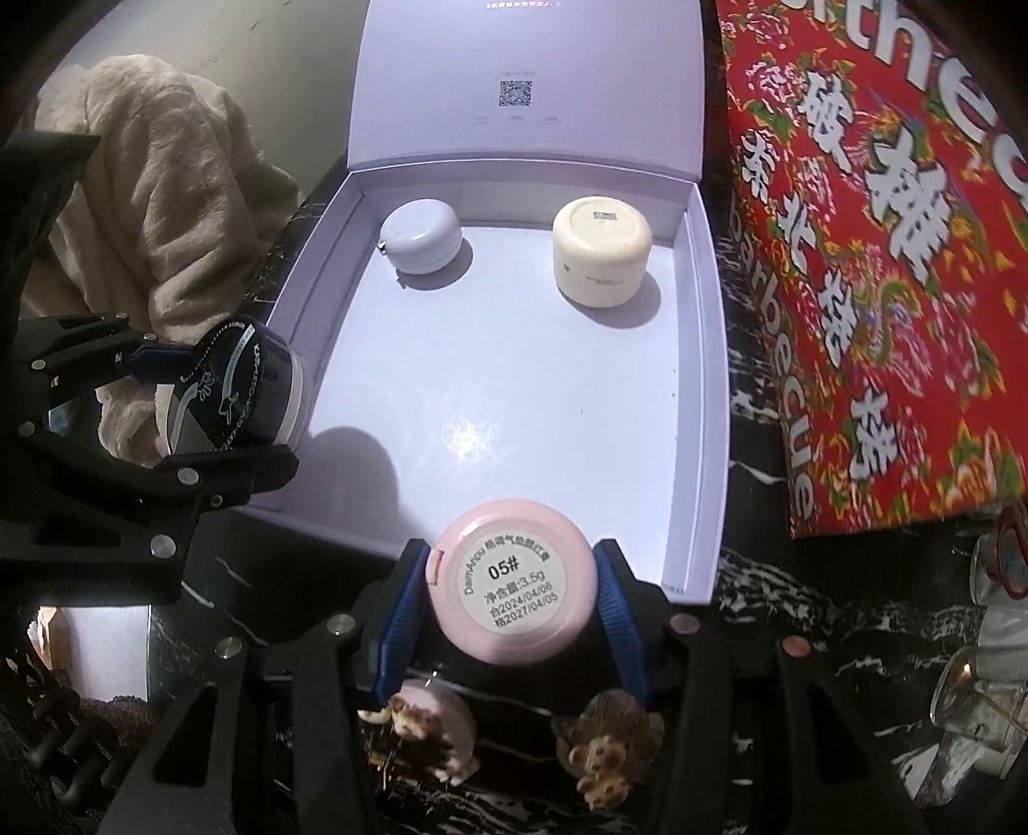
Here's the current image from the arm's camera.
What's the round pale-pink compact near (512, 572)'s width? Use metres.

0.046

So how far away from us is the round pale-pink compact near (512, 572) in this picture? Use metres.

0.103

